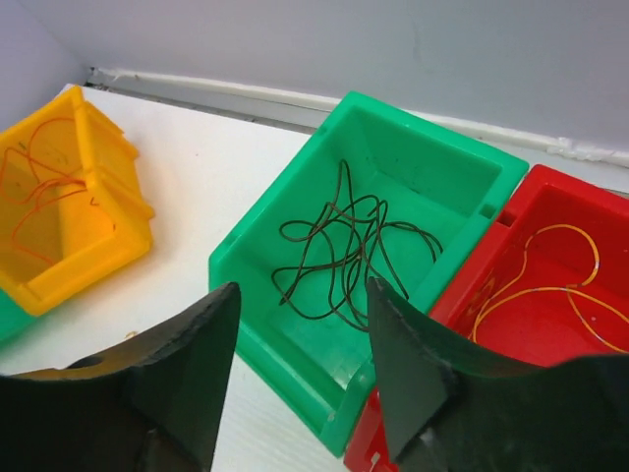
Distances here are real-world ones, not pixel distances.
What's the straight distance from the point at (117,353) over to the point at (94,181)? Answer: 0.267 m.
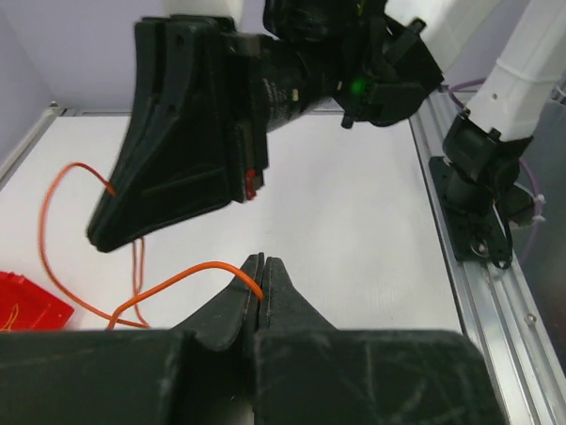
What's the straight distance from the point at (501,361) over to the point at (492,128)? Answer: 0.258 m.
